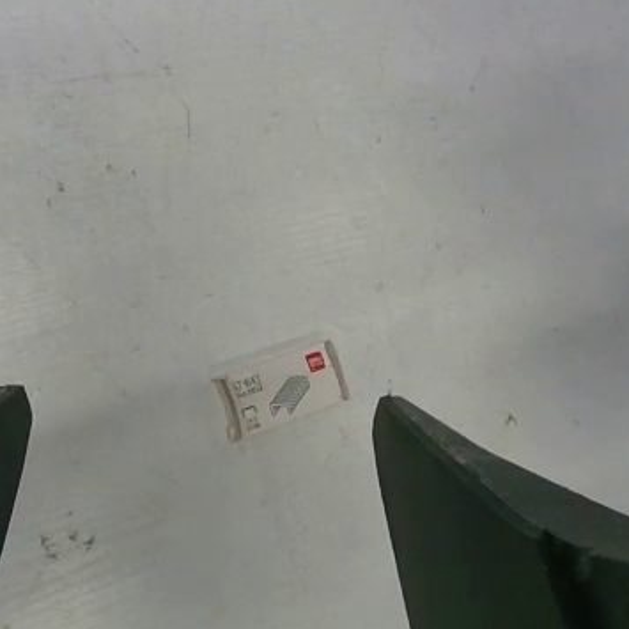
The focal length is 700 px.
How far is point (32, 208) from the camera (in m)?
0.300
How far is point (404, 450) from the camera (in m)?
0.123
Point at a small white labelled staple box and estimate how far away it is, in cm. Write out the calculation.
Position in the image: (289, 383)
Edges: (225, 406), (339, 364)
Size in pixels = √((339 - 225)² + (406 - 364)²) = 121 px
Actual size ≈ 6.1 cm
Depth = focal length · actual size / size in pixels = 700 · 6.1 / 121 = 35.3 cm
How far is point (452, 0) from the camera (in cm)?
38.5
